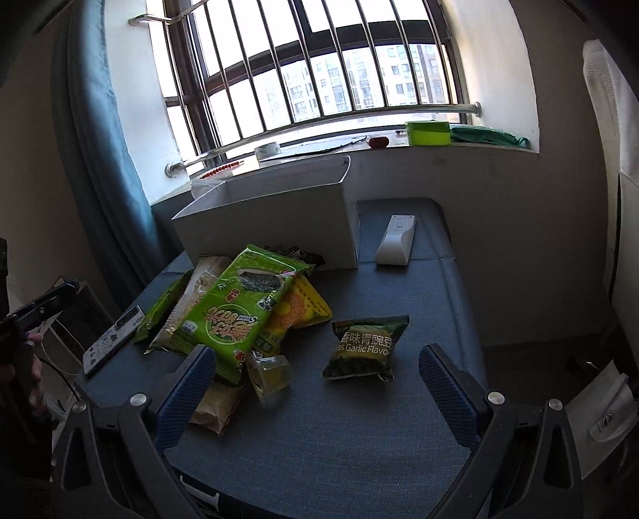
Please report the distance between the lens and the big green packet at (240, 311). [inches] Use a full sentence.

The distance from the camera to the big green packet at (240, 311) is 8.6 inches.

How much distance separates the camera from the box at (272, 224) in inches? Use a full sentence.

Relative to the camera, the box at (272, 224) sits at a depth of 12.3 inches.

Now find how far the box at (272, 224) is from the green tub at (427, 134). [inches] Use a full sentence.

A straight line from the green tub at (427, 134) to the box at (272, 224) would be 14.8 inches long.

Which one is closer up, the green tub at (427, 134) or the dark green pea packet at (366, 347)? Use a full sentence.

From the camera's viewpoint, the closer of the green tub at (427, 134) and the dark green pea packet at (366, 347) is the dark green pea packet.

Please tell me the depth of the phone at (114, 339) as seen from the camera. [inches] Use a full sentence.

As far as I can tell, the phone at (114, 339) is 11.8 inches from the camera.

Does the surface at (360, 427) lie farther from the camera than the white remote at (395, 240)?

no

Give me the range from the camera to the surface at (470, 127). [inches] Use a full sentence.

Measured from the camera, the surface at (470, 127) is 16.7 inches away.

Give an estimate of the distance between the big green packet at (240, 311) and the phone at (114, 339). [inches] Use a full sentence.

The distance of the big green packet at (240, 311) from the phone at (114, 339) is about 11.4 inches.

